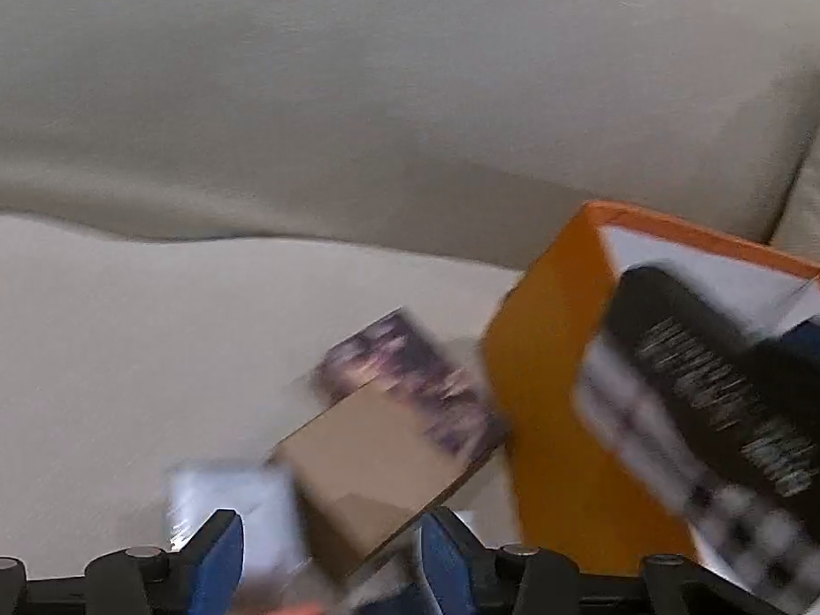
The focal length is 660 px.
In this image, the depth of the brown cardboard box near (366, 464) is roughly 24.0cm.
Edge to edge, the brown cardboard box near (366, 464) spans 6.0cm.
